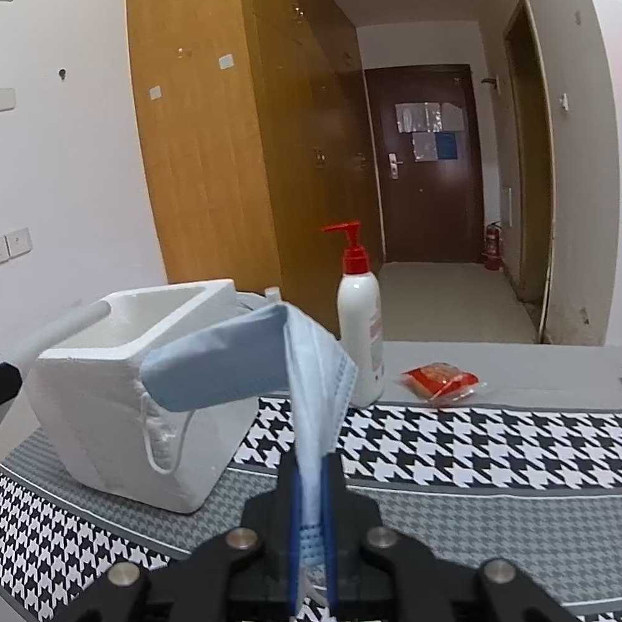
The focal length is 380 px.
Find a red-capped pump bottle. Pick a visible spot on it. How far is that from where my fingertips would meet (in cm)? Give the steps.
Where the fingertips would meet: pixel (312, 469), depth ~ 12.9 cm
Red-capped pump bottle: pixel (362, 339), depth ~ 39.0 cm
Forward = object depth - fingertip depth = 39.0 - 12.9 = 26.1 cm
Right of the fingertips ~ 5.4 cm
Down from the fingertips ~ -6.1 cm
Total distance = sqrt(forward**2 + right**2 + down**2) = sqrt(26.1**2 + 5.4**2 + (-6.1)**2) = 27.3 cm
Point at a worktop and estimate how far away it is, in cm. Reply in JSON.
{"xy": [528, 501], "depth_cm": 26.9}
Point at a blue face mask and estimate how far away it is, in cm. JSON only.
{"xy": [257, 364], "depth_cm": 16.0}
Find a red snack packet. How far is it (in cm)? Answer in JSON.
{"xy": [439, 380], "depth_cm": 41.3}
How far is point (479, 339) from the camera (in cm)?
211.5
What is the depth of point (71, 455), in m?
0.325
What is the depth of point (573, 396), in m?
0.375
